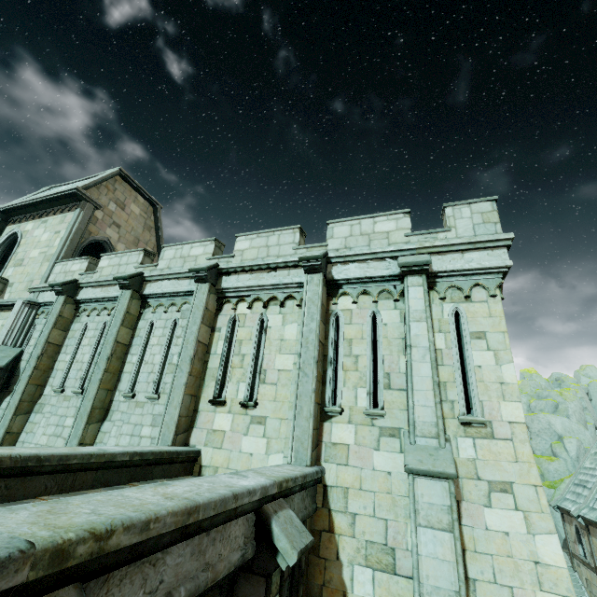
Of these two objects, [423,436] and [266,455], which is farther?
[266,455]

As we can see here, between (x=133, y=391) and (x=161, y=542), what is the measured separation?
26.1ft

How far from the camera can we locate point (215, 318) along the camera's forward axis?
938cm

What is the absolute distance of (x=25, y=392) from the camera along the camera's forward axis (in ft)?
33.3

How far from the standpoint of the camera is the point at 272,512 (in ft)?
13.0

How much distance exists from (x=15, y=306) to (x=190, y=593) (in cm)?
1471

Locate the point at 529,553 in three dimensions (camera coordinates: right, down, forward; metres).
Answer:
(3.85, 4.26, 4.98)

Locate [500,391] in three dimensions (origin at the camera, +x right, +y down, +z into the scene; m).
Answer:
(4.16, 1.91, 6.14)

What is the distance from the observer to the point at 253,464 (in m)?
7.11

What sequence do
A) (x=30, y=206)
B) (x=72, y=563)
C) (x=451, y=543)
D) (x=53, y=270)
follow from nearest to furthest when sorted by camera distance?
1. (x=72, y=563)
2. (x=451, y=543)
3. (x=53, y=270)
4. (x=30, y=206)

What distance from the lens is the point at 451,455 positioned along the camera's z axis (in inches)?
221

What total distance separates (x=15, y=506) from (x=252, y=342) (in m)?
6.54

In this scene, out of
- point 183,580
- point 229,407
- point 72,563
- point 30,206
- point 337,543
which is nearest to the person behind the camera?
point 72,563

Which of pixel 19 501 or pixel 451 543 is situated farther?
pixel 451 543

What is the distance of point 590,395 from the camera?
44219mm

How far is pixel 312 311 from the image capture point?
7703mm

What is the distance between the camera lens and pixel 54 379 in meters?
10.6

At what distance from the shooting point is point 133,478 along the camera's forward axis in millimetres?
5895

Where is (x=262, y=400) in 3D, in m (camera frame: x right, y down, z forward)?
(-0.93, 2.65, 7.76)

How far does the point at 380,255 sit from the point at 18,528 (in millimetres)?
7767

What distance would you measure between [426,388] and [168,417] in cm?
642

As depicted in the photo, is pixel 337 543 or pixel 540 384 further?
pixel 540 384

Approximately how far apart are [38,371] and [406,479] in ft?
40.2
